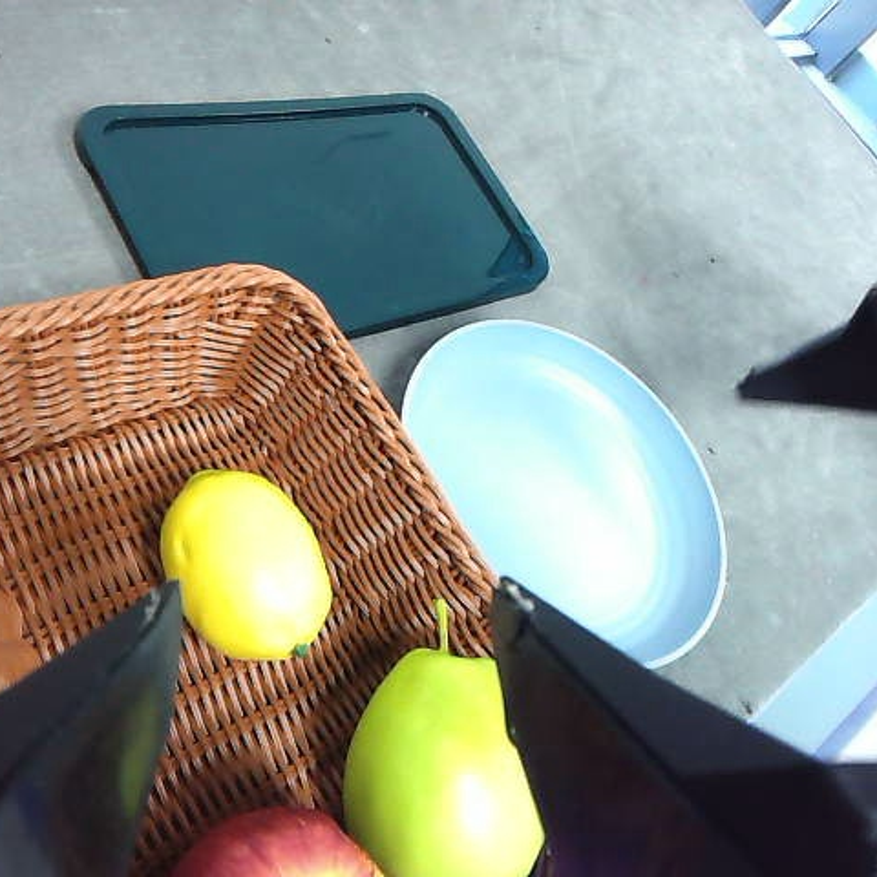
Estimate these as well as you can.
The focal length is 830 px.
The depth of the wicker basket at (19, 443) is 33 cm.
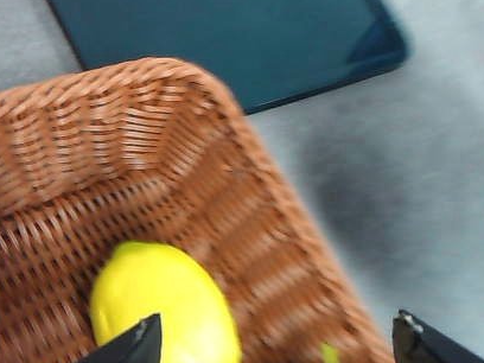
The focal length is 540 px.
The depth of the wicker basket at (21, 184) is 27 cm.
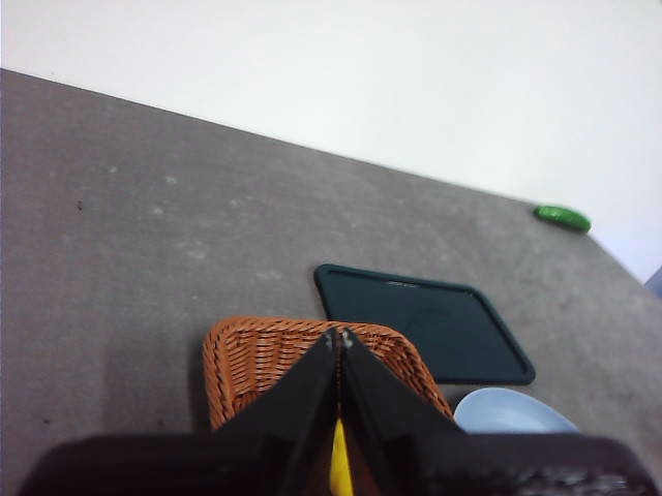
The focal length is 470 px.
The depth of the wicker basket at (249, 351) is 38 cm.
